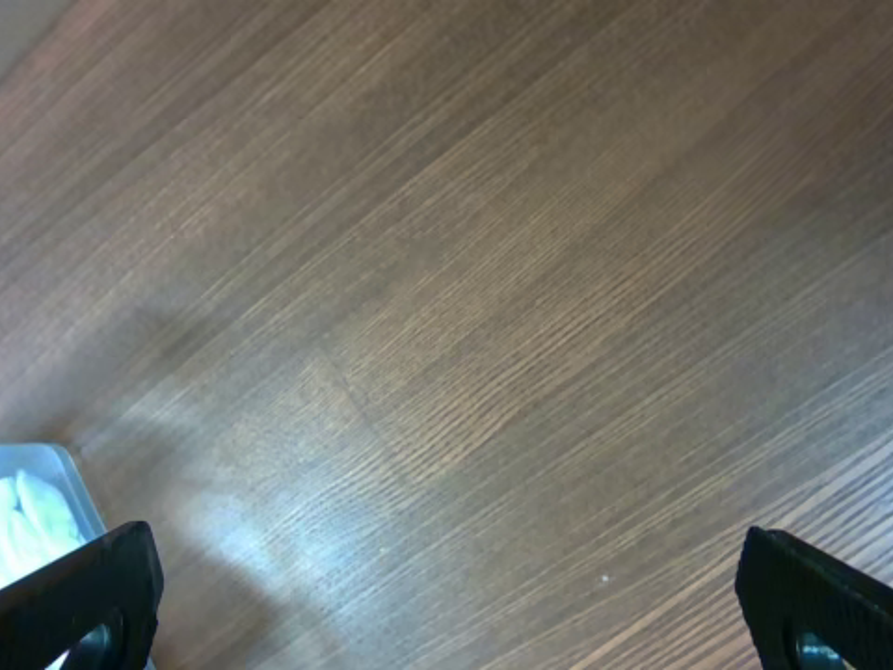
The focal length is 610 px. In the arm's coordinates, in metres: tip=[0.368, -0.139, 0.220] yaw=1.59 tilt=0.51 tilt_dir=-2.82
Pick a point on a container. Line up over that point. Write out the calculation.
Container: at (30, 460)
Going straight down, the gripper lands at: (538, 424)
Error right in the image ≈ -0.300 m
Error up in the image ≈ -0.027 m
Image right, in the arm's axes = (cos(yaw), sin(yaw)) = (cos(1.59), sin(1.59)) = (-0.019, 1.000)
Image up, in the arm's axes = (-sin(yaw), cos(yaw)) = (-1.000, -0.019)
Move = error right × image right + error up × image up = -0.300 × (-0.019, 1.000) + (-0.027) × (-1.000, -0.019) = (0.033, -0.299) m
Goal = tip + move = (0.368, -0.139) + (0.033, -0.299) = (0.401, -0.438) m
Length of the move = √(0.033² + (-0.299)²) = 0.301 m
Lined up before moving (within 0.02 m)? 0.301 ≥ 0.02, so no
